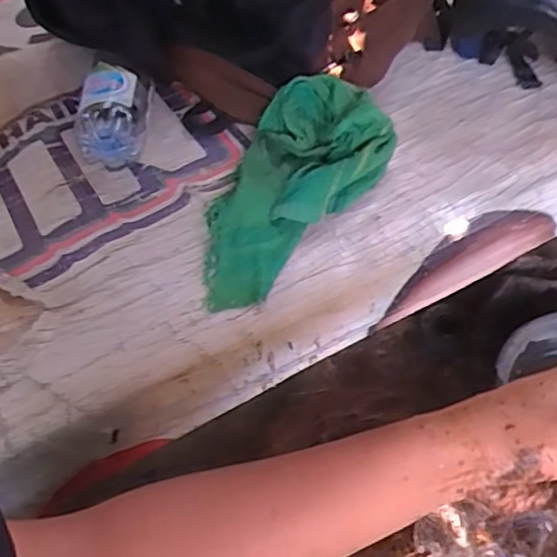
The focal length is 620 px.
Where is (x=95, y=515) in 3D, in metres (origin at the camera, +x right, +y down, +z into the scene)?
(-0.107, 0.139, 0.360)

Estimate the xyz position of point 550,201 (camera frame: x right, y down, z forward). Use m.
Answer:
(0.328, -0.092, 0.742)

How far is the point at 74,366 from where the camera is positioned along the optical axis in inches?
23.64

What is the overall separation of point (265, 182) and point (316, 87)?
13.0 cm

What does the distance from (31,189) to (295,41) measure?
15.25 inches

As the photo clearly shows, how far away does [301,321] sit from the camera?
0.640 metres

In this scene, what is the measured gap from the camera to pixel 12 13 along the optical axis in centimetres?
103.4

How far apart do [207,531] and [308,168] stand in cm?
45.9

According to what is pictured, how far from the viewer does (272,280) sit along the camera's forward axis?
645 millimetres

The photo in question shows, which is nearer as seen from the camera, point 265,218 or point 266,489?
point 266,489

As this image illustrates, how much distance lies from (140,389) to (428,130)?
49.1cm

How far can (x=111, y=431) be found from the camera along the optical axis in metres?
0.598

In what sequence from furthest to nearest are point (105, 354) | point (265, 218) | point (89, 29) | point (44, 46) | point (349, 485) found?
point (44, 46) > point (89, 29) > point (265, 218) > point (105, 354) > point (349, 485)

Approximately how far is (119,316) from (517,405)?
1.384 feet

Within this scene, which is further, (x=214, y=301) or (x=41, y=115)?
(x=41, y=115)

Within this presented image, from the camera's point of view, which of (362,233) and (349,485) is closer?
(349,485)

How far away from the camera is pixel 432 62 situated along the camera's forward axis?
35.54 inches

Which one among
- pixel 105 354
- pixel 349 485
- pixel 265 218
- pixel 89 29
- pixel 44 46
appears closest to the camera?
pixel 349 485

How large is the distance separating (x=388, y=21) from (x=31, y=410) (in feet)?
2.247

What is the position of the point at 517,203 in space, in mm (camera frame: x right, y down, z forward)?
(280, -87, 721)

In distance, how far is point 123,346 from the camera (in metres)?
0.615

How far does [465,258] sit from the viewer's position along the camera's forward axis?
28.47 inches

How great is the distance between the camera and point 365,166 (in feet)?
2.280
